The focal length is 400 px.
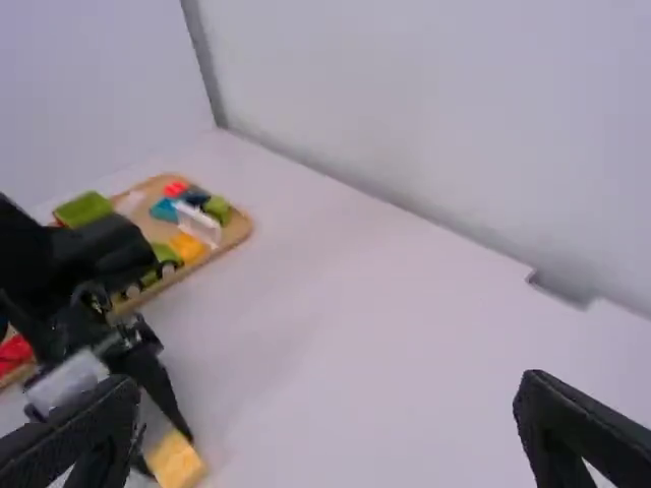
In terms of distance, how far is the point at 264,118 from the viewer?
2.575 feet

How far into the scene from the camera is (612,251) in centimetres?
41.8

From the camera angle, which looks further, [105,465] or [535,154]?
[535,154]

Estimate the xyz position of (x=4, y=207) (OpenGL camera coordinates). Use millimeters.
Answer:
(-227, 29, -279)

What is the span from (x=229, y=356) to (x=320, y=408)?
0.114 metres

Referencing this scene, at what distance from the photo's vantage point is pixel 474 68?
16.98 inches

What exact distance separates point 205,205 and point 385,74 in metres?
0.308

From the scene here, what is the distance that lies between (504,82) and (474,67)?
3.7cm

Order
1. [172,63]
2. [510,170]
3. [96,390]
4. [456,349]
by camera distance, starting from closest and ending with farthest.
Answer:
[96,390], [456,349], [510,170], [172,63]

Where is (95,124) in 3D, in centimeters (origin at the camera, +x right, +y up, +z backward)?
(-42.5, 22.8, -72.6)

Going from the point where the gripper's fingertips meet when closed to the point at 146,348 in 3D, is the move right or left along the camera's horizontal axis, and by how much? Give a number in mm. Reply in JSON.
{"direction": "left", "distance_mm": 147}

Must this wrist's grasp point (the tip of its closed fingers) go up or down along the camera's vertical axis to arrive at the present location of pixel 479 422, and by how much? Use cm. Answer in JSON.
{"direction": "down", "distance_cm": 11.3}

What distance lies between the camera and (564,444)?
7.9cm

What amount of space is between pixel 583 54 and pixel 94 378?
0.470 metres

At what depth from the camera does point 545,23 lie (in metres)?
0.363

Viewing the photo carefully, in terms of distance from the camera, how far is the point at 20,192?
68.9cm

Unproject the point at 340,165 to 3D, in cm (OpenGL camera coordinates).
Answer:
(2.3, 14.3, -68.4)

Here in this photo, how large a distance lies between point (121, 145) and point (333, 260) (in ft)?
1.737

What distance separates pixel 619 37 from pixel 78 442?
1.449 feet

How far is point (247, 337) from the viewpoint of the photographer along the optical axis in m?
0.432

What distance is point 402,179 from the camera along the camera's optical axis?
593 millimetres

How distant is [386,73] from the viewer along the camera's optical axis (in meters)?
0.521

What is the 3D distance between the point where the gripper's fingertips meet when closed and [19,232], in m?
0.300

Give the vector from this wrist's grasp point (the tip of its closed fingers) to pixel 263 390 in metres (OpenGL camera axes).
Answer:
(-0.061, -0.101, -0.285)

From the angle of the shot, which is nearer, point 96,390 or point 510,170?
point 96,390

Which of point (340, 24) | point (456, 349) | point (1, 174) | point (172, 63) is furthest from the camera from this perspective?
point (172, 63)

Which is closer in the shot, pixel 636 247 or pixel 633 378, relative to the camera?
pixel 633 378
